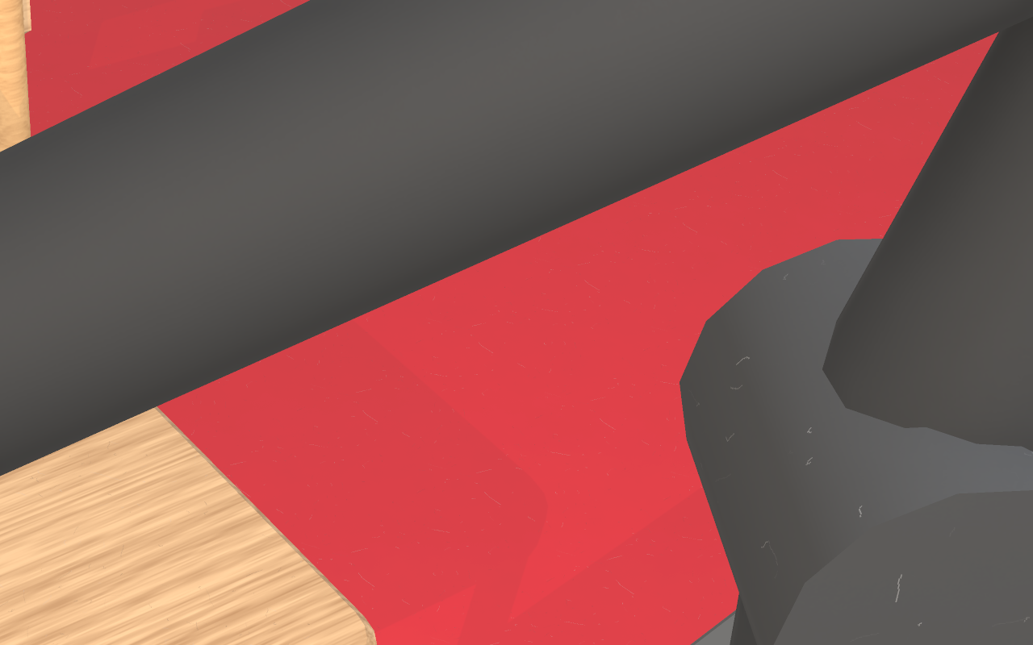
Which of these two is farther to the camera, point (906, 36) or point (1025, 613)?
point (1025, 613)

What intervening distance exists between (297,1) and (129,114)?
2.487 metres

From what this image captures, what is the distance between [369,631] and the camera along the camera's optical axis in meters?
1.332

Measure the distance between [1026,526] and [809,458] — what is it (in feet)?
0.136

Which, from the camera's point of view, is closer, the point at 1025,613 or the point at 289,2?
the point at 1025,613

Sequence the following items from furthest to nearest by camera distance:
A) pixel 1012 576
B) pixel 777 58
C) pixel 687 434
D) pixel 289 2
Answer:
pixel 289 2 → pixel 687 434 → pixel 1012 576 → pixel 777 58

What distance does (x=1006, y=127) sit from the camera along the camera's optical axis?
0.396 m

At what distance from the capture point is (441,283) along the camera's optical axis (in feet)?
7.866

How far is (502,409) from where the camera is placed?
7.337 feet

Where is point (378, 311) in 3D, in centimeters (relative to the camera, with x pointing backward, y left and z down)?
(-235.0, 14.0, -1.1)

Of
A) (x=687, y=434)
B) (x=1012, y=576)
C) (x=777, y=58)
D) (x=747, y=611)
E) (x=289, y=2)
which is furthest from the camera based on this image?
(x=289, y=2)

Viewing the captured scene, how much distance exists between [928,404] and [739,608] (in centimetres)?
8.2

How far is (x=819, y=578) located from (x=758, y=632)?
3.0 cm

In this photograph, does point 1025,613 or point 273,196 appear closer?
point 273,196

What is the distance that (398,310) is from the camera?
2355 millimetres

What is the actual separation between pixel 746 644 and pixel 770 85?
0.459 ft

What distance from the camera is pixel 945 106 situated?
9.070ft

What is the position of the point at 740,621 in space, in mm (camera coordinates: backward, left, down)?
(-474, -46, 62)

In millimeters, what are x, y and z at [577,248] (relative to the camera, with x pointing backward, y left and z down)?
(-2467, -65, -79)

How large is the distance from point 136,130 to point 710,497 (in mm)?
143

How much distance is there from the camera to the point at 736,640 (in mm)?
478

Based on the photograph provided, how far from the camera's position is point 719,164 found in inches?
103.25

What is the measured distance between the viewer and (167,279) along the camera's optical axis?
39.7 centimetres
